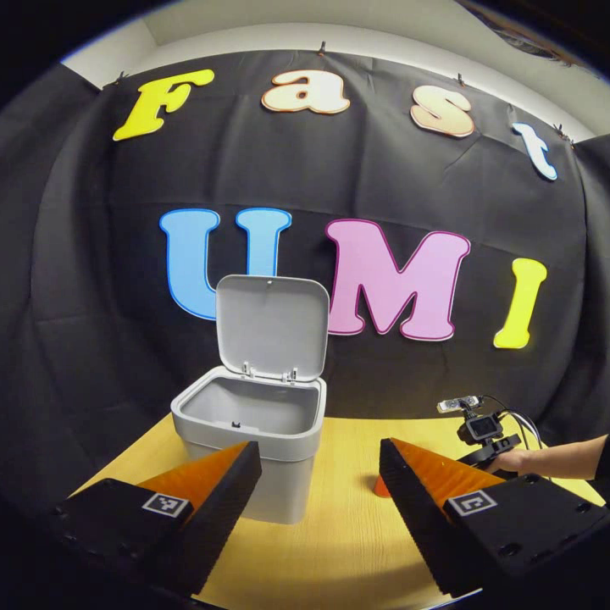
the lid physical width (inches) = 7.5
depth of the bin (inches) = 19.1
